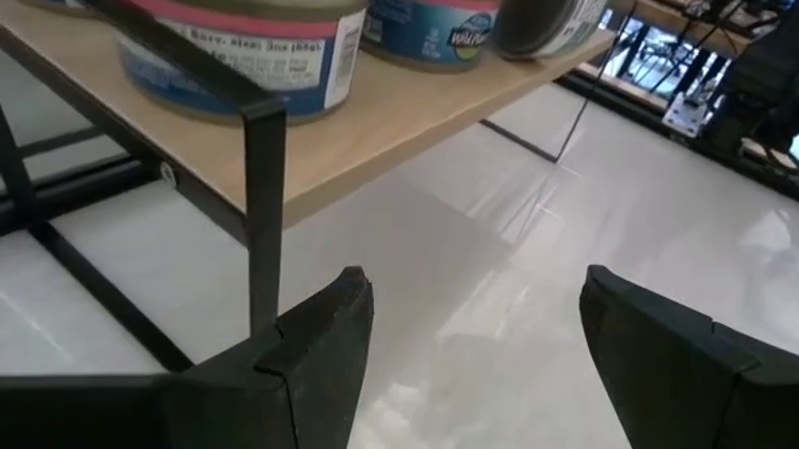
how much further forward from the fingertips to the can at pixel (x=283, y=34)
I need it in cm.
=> ~4.7cm.
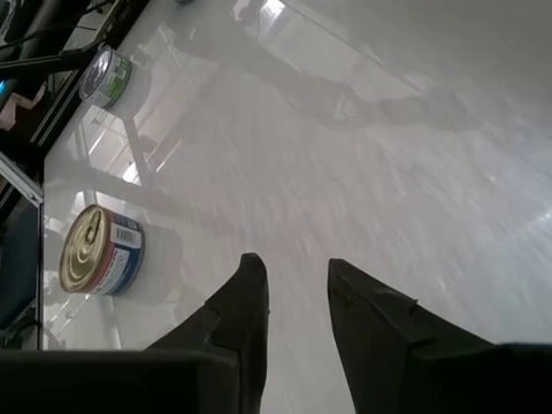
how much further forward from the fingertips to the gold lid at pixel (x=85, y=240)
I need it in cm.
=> ~22.7cm.
